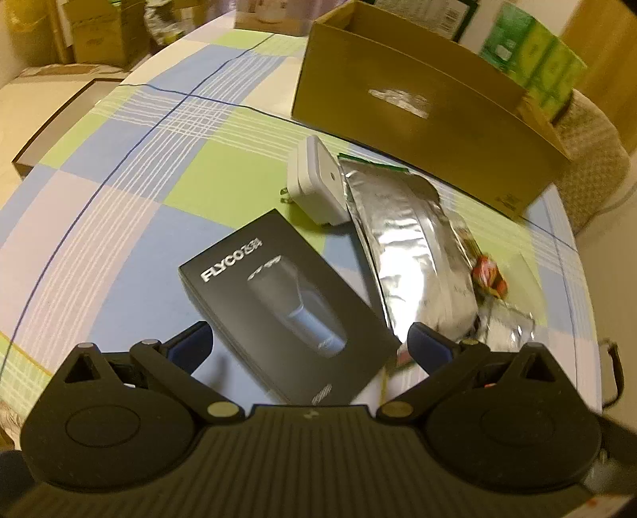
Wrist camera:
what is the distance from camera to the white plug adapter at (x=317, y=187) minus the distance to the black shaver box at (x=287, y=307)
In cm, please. Roughly 4.6 cm farther from the camera.
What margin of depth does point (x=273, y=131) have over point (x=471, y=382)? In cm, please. I'd say 24.5 cm.
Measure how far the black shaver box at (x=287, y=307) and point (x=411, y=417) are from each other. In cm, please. roughly 12.1 cm
